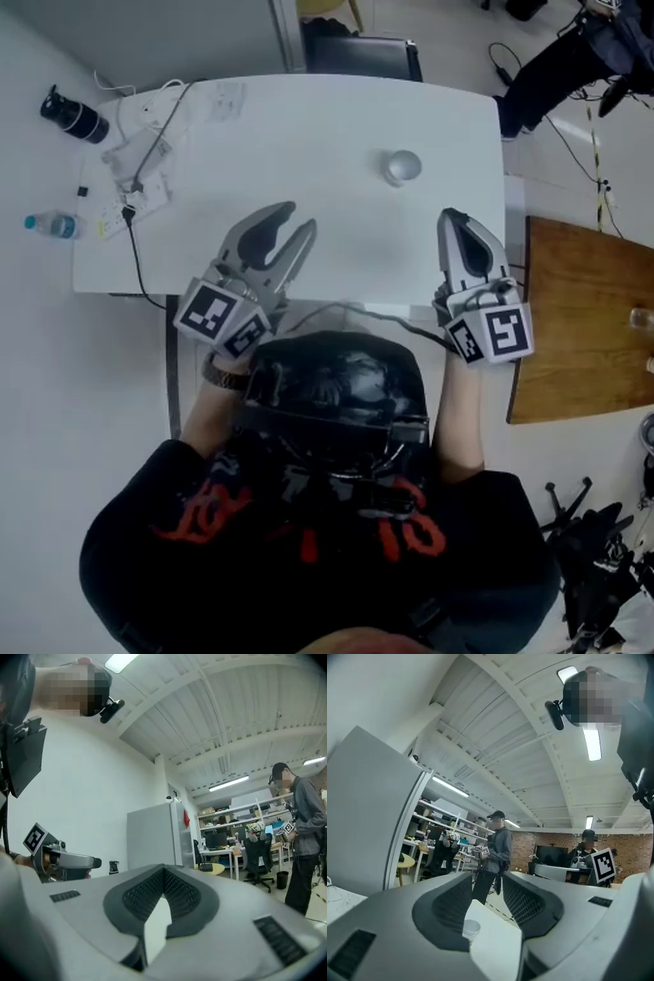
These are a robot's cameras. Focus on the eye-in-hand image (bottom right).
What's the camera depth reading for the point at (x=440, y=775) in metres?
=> Looks like 3.12 m.
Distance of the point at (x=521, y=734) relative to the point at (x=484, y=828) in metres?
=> About 3.47 m, straight-line.
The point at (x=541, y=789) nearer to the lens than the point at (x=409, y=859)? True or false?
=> False.
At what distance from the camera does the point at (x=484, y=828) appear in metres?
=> Approximately 4.24 m.
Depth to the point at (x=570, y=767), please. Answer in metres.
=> Maybe 1.67 m.
